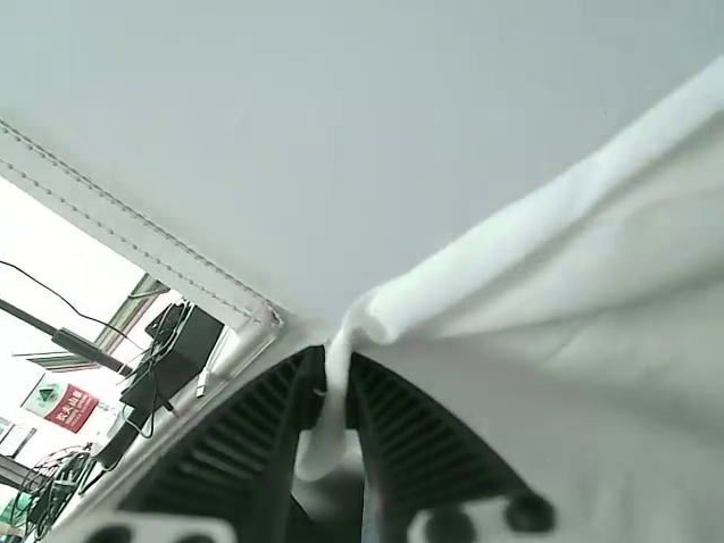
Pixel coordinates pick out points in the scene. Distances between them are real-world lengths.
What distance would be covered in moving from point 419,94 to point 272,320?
30.0 centimetres

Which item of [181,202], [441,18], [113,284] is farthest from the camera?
[113,284]

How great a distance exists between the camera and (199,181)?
52.7 centimetres

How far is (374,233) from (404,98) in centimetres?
14.7

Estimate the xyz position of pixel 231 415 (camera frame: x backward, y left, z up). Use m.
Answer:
(-0.102, 0.026, -0.029)

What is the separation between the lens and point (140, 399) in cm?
71.7

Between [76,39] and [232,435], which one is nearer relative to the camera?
[232,435]

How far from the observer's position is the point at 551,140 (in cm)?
44.0

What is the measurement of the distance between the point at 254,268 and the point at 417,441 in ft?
1.644

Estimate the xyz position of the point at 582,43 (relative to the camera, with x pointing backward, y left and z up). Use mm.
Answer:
(-389, -166, 171)

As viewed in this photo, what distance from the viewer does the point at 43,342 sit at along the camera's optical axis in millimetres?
863

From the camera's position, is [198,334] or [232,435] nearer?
[232,435]

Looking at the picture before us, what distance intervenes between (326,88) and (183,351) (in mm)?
378

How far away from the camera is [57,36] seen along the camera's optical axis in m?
0.454

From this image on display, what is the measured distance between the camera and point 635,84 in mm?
397

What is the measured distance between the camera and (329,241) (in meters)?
0.551

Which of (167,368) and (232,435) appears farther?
(167,368)

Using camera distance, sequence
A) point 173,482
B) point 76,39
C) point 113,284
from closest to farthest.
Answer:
point 173,482
point 76,39
point 113,284

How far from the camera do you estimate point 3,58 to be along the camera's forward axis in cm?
47.1

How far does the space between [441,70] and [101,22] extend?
0.291 meters

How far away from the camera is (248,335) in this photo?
594 mm

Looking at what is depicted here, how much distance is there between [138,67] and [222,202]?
0.475ft

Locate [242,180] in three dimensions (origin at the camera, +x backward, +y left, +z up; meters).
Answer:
(-0.522, 0.121, 0.093)
